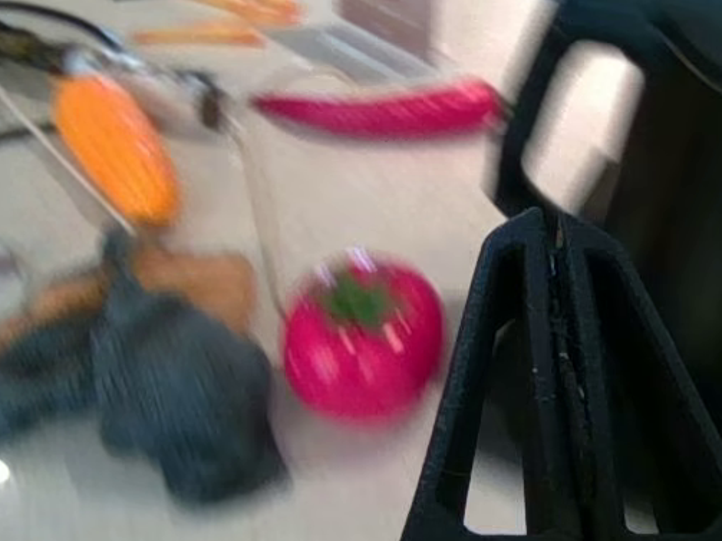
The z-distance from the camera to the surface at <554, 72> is 404 millimetres.
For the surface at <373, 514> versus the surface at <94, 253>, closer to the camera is the surface at <373, 514>.
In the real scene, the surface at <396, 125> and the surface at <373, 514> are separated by 287 millimetres, point to point.
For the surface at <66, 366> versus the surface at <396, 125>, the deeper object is the surface at <396, 125>.
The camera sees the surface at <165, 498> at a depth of 421 millimetres.
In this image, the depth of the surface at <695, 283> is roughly 403 millimetres.
